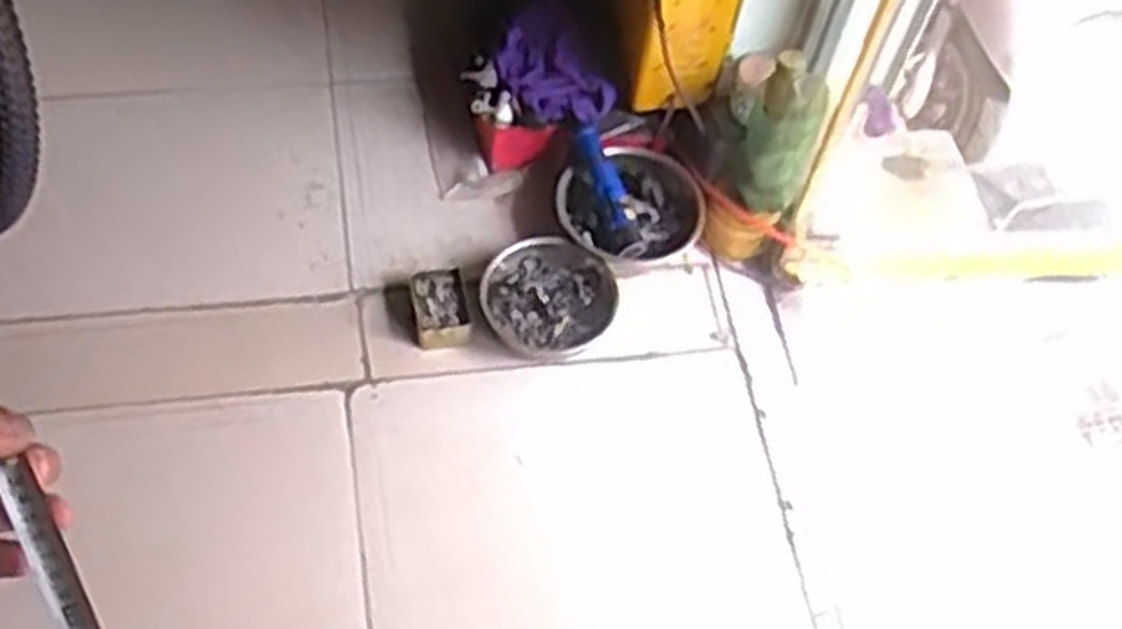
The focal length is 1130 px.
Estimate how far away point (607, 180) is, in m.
1.711
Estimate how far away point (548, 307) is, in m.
1.679
